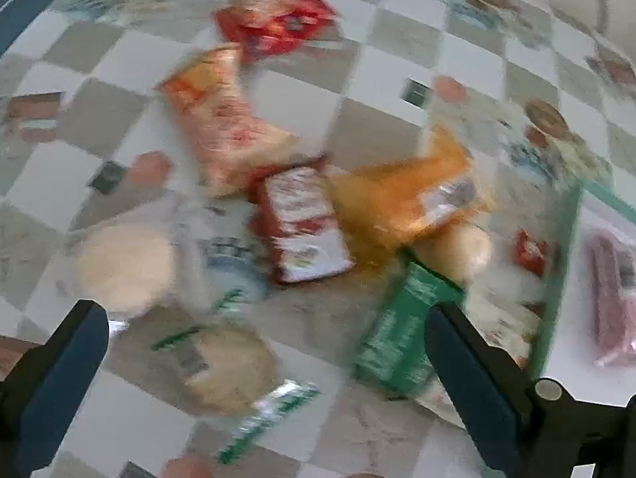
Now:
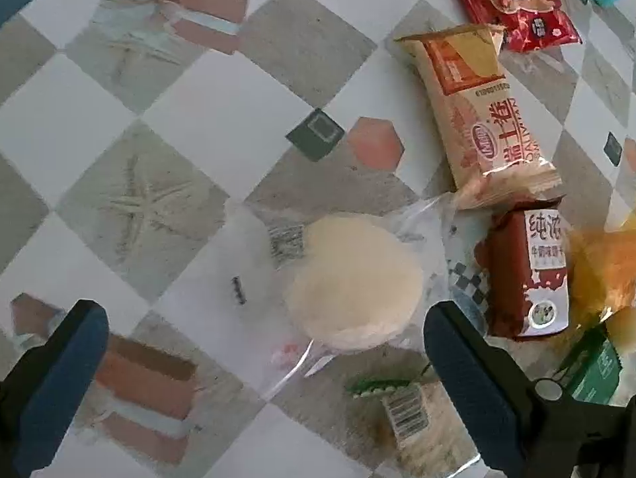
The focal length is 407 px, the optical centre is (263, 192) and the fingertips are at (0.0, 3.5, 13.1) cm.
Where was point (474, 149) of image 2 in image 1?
[205, 147]
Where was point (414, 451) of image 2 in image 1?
[202, 389]
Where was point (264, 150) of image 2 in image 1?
[74, 197]
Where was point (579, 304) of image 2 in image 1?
[364, 241]
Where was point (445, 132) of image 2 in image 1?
[193, 143]
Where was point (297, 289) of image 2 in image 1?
[78, 279]
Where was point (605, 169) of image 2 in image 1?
[405, 114]
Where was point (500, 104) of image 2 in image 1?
[221, 105]
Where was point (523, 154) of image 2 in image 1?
[251, 135]
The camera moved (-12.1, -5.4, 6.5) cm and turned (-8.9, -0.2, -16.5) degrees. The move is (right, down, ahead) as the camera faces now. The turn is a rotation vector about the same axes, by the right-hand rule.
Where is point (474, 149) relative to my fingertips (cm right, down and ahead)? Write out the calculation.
Same point in image 1: (205, 147)
Lens distortion: too large to triangulate
Estimated depth ≈ 17.6 cm
Right of the camera ≈ 10.1 cm
Down from the camera ≈ -2.1 cm
From the fingertips = (right, down, depth) - fingertips = (10.1, -2.1, 17.6) - (0.0, 3.5, 13.1) = (10.1, -5.6, 4.5) cm
Between the fingers? no
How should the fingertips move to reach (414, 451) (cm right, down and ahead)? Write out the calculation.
Same point in image 1: (202, 389)
Lens distortion: too large to triangulate
Estimated depth ≈ 14.3 cm
Right of the camera ≈ 6.6 cm
Down from the camera ≈ 11.3 cm
From the fingertips = (right, down, depth) - fingertips = (6.6, 11.3, 14.3) - (0.0, 3.5, 13.1) = (6.6, 7.8, 1.2) cm
Between the fingers? no
